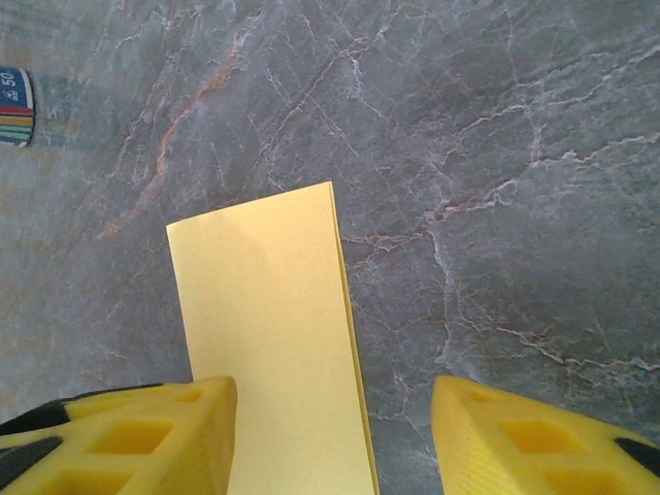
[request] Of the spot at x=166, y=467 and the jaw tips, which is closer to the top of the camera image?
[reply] The jaw tips.
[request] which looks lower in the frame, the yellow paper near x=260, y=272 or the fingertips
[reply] The fingertips.
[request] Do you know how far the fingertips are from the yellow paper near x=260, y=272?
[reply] About 8.5 centimeters.
